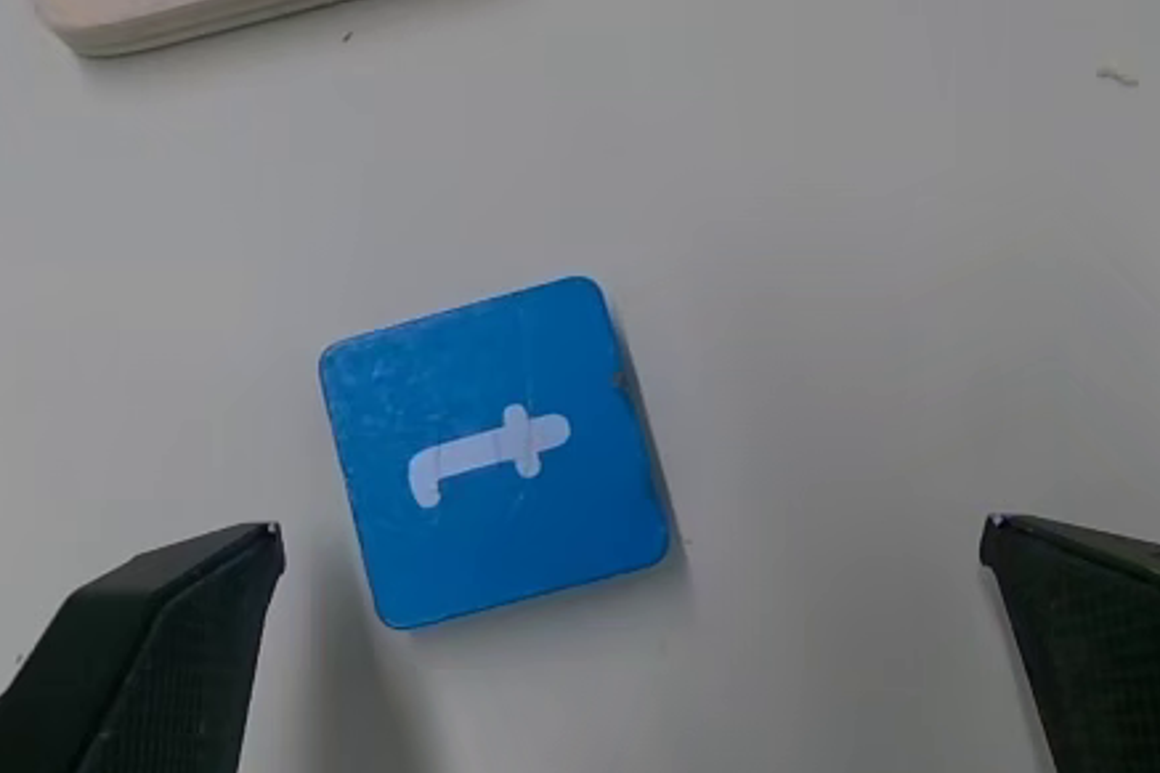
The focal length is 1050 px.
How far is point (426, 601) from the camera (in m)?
0.111
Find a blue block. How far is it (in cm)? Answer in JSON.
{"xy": [495, 455], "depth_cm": 11.2}
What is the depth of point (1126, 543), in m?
0.088
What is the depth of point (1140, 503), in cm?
12.3
